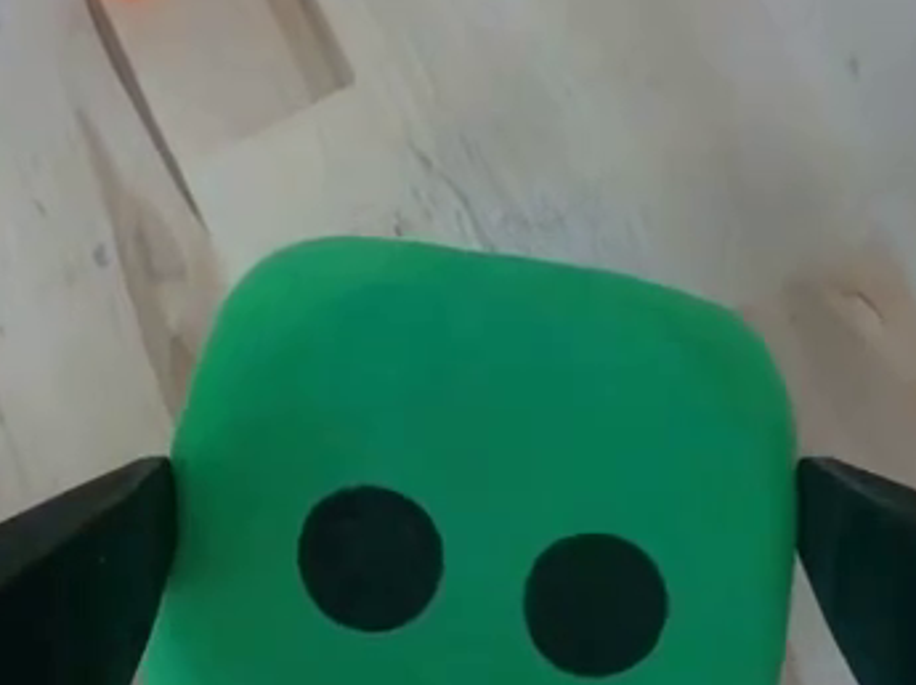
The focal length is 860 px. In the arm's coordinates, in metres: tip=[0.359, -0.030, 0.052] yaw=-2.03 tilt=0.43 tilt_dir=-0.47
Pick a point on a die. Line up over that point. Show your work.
Die: pixel (484, 521)
Going straight down, the gripper lands at: (490, 489)
Gap right in the picture ≈ -0.002 m
Gap up in the picture ≈ -0.003 m
Picture right, in the arm's axes = (cos(yaw), sin(yaw)) = (cos(-2.03), sin(-2.03)) = (-0.443, -0.896)
Picture up, in the arm's axes = (-sin(yaw), cos(yaw)) = (0.896, -0.443)
Move = gap right × picture right + gap up × picture up = -0.002 × (-0.443, -0.896) + (-0.003) × (0.896, -0.443) = (-0.002, 0.003) m
New position = tip + move = (0.359, -0.030) + (-0.002, 0.003) = (0.357, -0.027) m
Length of the move = √((-0.002)² + 0.003²) = 0.004 m
Lined up already (within 0.02 m)? 0.004 < 0.02, so yes
